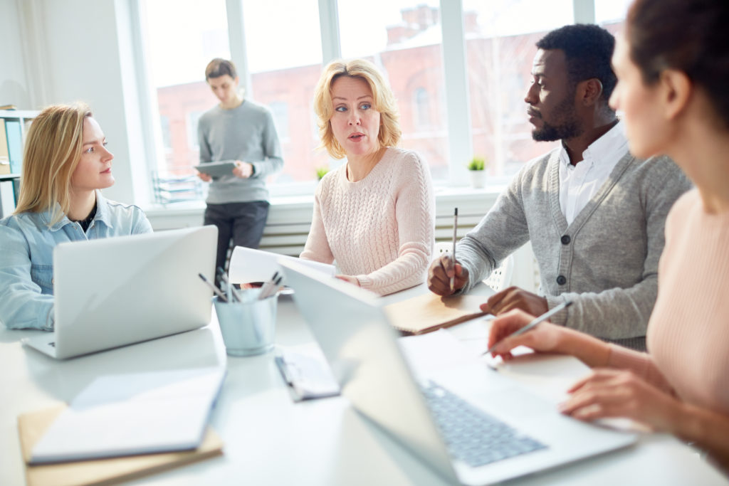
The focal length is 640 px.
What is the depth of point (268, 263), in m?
1.426
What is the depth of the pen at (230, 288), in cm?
119.3
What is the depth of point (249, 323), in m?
1.164
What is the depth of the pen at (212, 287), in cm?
120.0
